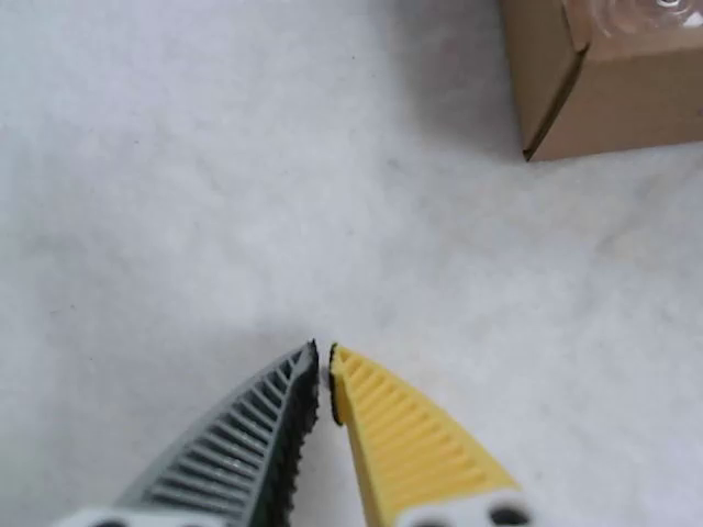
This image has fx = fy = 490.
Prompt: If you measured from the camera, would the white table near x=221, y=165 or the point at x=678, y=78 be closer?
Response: the point at x=678, y=78

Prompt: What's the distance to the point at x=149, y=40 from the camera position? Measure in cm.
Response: 18.2cm

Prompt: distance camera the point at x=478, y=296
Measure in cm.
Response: 15.0cm

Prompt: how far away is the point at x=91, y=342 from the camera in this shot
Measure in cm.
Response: 16.7cm

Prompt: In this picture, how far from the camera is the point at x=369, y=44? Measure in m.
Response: 0.168m

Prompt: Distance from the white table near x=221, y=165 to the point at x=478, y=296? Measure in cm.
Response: 9.6cm

